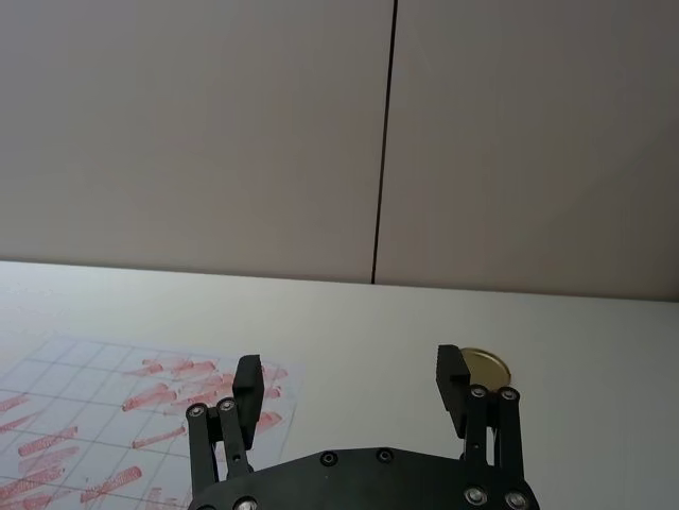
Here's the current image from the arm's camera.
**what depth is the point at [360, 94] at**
46.7 cm

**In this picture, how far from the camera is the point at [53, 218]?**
57.2 cm

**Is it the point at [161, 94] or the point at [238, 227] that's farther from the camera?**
the point at [238, 227]

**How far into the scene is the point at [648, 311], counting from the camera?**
54.7 cm

